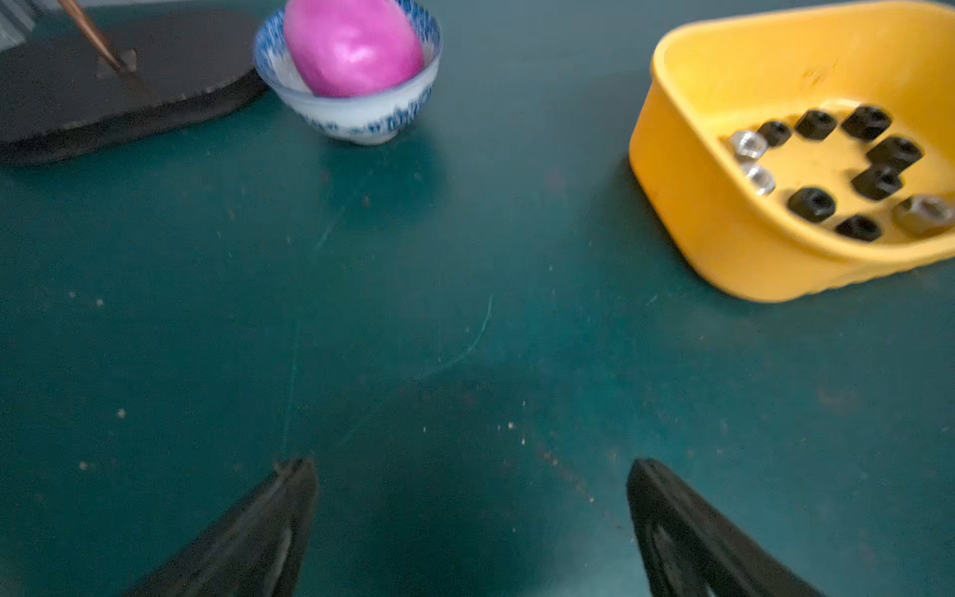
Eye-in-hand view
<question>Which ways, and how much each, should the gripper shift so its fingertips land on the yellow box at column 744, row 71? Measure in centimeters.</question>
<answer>right 19.3 centimeters / up 11.0 centimeters / forward 21.4 centimeters</answer>
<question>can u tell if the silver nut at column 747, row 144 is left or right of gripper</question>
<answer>right</answer>
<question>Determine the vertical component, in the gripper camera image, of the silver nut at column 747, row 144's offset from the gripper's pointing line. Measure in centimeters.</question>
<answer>up 6.6 centimeters</answer>
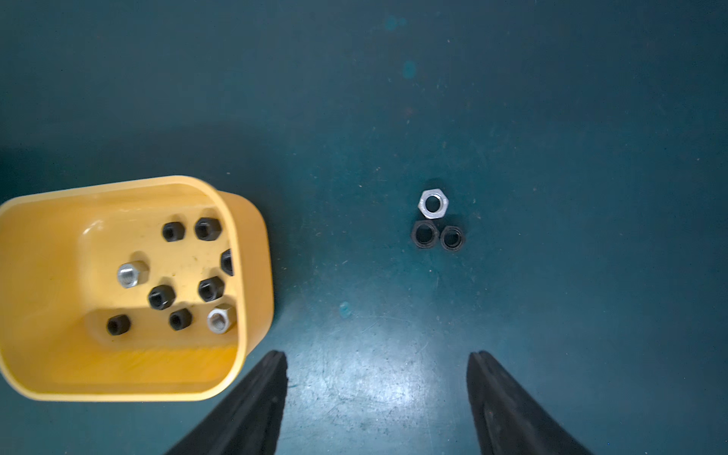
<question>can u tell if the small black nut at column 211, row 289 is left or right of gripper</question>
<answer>left</answer>
